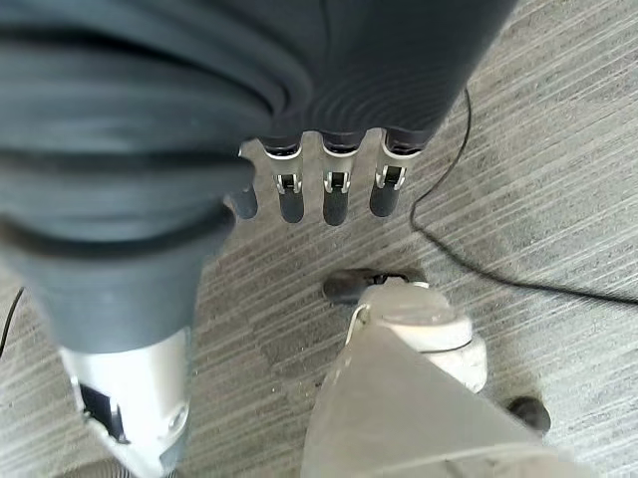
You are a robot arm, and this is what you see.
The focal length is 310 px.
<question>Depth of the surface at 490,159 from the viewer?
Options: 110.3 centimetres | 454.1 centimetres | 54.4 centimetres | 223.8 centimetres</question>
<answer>54.4 centimetres</answer>
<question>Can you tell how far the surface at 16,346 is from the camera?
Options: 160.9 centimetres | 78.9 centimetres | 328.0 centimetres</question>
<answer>78.9 centimetres</answer>
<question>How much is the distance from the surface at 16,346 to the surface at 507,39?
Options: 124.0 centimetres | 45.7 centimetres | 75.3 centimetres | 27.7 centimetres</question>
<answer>124.0 centimetres</answer>
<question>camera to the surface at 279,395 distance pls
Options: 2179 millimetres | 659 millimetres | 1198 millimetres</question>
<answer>659 millimetres</answer>
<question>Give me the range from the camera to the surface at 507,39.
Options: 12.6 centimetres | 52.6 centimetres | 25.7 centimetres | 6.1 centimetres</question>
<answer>52.6 centimetres</answer>
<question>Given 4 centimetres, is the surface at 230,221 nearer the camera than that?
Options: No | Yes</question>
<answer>No</answer>
